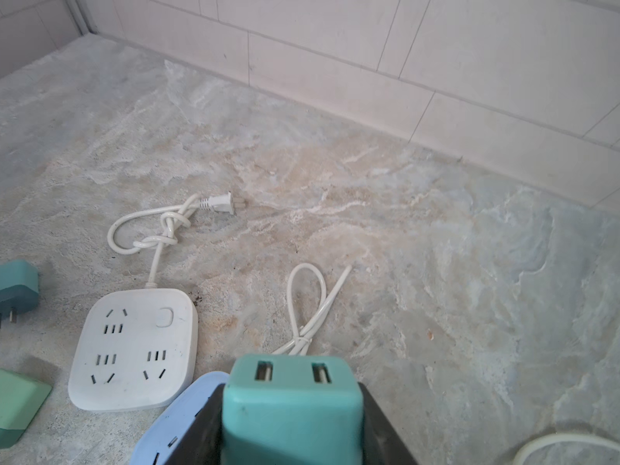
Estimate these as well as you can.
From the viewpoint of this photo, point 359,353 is 10.8 inches away.
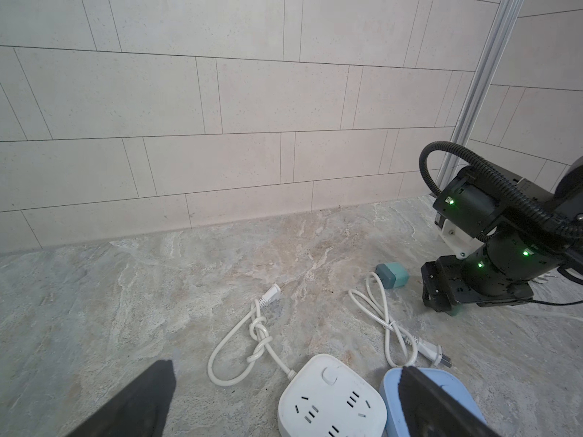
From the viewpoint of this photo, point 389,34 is 22.9 inches away.
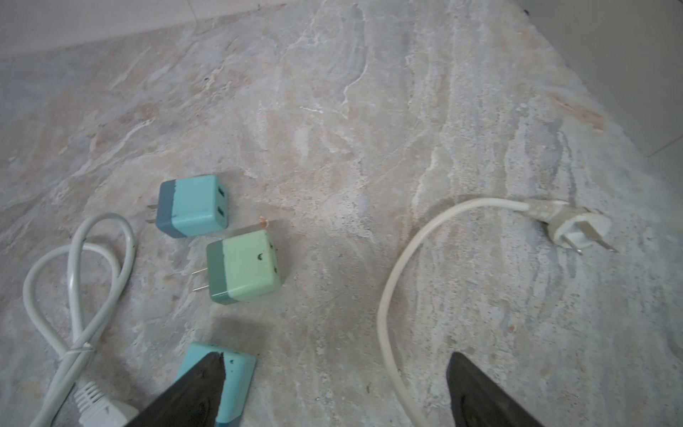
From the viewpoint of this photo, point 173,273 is 7.7 inches away.
